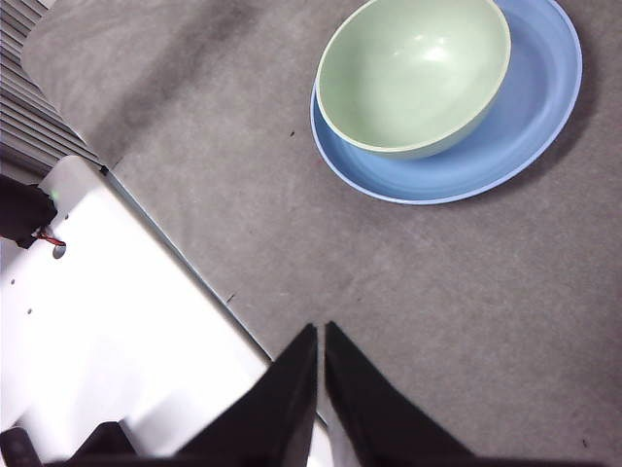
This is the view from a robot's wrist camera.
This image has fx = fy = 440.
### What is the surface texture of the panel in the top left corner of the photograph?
The panel has a ridged texture.

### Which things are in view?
Bowl, plate, grey surface, white structure, dark parts.

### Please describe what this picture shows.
The picture shows a pale green bowl resting on a blue plate on a grey surface, with a white structure and dark parts at the lower left.

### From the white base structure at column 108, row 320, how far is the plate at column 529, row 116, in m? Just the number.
0.401

